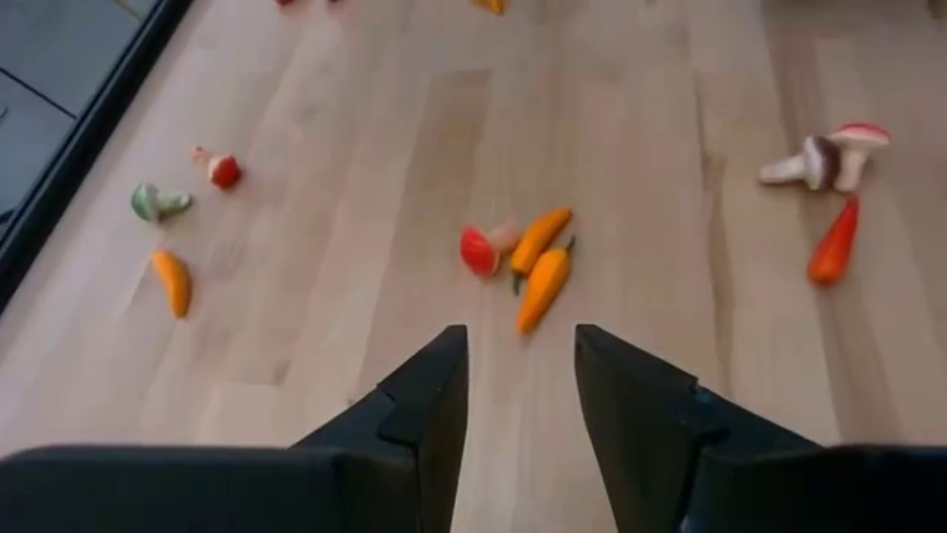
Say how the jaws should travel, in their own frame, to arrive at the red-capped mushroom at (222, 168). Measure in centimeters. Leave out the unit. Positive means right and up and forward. [-19.9, 0.7, 26.0]
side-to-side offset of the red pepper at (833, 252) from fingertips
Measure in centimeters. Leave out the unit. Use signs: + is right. 16.5
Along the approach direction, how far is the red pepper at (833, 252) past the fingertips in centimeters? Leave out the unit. 12.8
